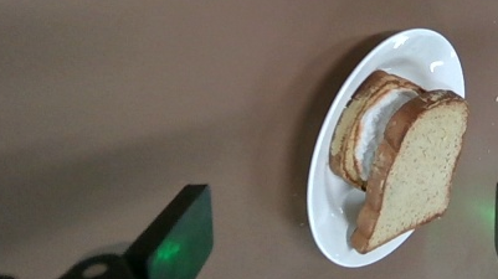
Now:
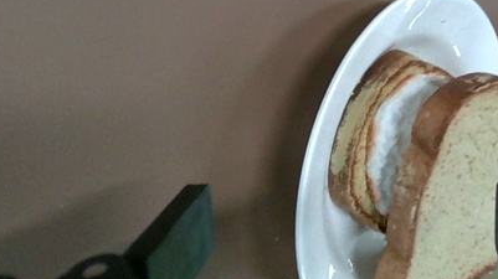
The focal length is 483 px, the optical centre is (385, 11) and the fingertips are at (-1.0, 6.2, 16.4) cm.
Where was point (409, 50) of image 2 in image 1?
[388, 70]
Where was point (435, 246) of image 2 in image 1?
[397, 202]
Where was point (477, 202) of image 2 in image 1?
[429, 174]
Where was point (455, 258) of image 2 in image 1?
[412, 209]
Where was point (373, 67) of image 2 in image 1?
[362, 85]
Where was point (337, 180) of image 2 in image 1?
[334, 159]
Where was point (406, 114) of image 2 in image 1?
[382, 118]
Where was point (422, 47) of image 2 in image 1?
[399, 66]
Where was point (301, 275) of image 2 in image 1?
[310, 218]
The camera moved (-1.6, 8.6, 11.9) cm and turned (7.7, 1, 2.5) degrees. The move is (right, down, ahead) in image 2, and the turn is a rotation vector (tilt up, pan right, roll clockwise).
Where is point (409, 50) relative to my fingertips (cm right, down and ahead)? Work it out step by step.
Same point in image 1: (388, 70)
Lens distortion: small
With the camera's turn undone = (388, 70) rotated by (-7.7, -1, -2.5) degrees = (384, 137)
Disparity in y = 137 − 50 = 87 px
Pixels from centre = 137 − 11 = 126 px
Depth = (focal length × move down − pixels from centre × move ahead) / disparity = (483 × 8.6 − 126 × 11.9) / 87 = (4153.8 − 1499.4) / 87 = 2654.4 / 87 = 30.5 cm
Right of the camera = (x − centre x) × depth / focal length = (409 − 385) × 30.5 / 483 = 1.5 cm
Down from the camera = (y − centre y) × depth / focal length = (50 − 11) × 30.5 / 483 = 2.5 cm
From the fingertips = (right, down, depth) − fingertips = (1.5, 2.5, 30.5) − (-1.0, 6.2, 16.4) = (2.5, -3.7, 14.1) cm
Between the fingers? no
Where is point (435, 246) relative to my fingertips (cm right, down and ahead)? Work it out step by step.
Same point in image 1: (397, 202)
Lens distortion: small
With the camera's turn undone = (397, 202) rotated by (-7.7, -1, -2.5) degrees = (399, 281)
Disparity in x = 399 − 435 = -36 px
Pixels from centre = 399 − 385 = 14 px
Depth = (focal length × move right − pixels from centre × move ahead) / disparity = (483 × (-1.6) − 14 × 11.9) / (-36) = (-772.8 − 166.6) / (-36) = -939.4 / (-36) = 26.1 cm
Right of the camera = (x − centre x) × depth / focal length = (435 − 385) × 26.1 / 483 = 2.7 cm
Down from the camera = (y − centre y) × depth / focal length = (246 − 11) × 26.1 / 483 = 12.7 cm
From the fingertips = (right, down, depth) − fingertips = (2.7, 12.7, 26.1) − (-1.0, 6.2, 16.4) = (3.7, 6.5, 9.7) cm
Between the fingers? no
